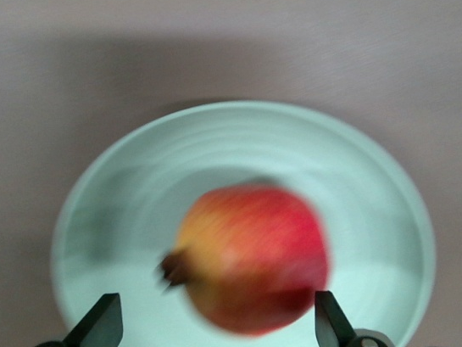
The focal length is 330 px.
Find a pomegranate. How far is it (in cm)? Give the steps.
Location: (256, 258)
Endpoints: (205, 317), (297, 195)
Size in pixels = sqrt((297 - 205)^2 + (317 - 195)^2) = 153 px
Actual size ≈ 7.6 cm
Depth = focal length * actual size / size in pixels = 330 * 7.6 / 153 = 16.4 cm
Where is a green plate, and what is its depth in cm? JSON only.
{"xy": [375, 186], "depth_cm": 19.4}
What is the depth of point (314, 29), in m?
0.178
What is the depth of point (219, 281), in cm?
15.2
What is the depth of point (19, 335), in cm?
24.6
